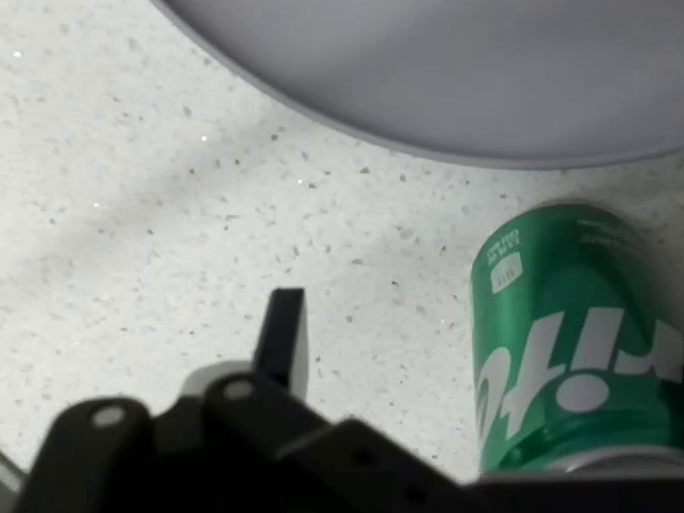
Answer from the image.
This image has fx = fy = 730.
<question>How far away does point (460, 36) sit from the point where this was shot?</question>
<answer>From the lens, point (460, 36) is about 19.9 cm away.</answer>
<question>Depth-wise, which is further back, point (131, 35) or the can at (571, 328)?</question>
<answer>Checking point (131, 35) against the can at (571, 328), the farther from the camera turns out to be point (131, 35).</answer>
<question>What's the z-distance of point (136, 94) from the camera?</question>
<answer>Measured from the camera, point (136, 94) is 22.1 cm away.</answer>
<question>Please determine how far apart point (103, 119) and the can at (571, 328) are.</question>
<answer>In the real scene, point (103, 119) and the can at (571, 328) are separated by 15.1 cm, point to point.</answer>
<question>Point (292, 450) vs point (405, 359): is the first one nearer the camera? True or false?</question>
<answer>true</answer>
<question>How far away from the viewer does point (546, 494) sit?</question>
<answer>The camera is separated from point (546, 494) by 9.2 cm.</answer>
<question>Range to point (103, 119)?</question>
<answer>The distance from the camera to point (103, 119) is 22.6 cm.</answer>
<question>What is the distance between point (292, 450) and point (131, 35), measured point to point?</question>
<answer>Point (131, 35) lies at a distance from point (292, 450) of about 15.7 cm.</answer>
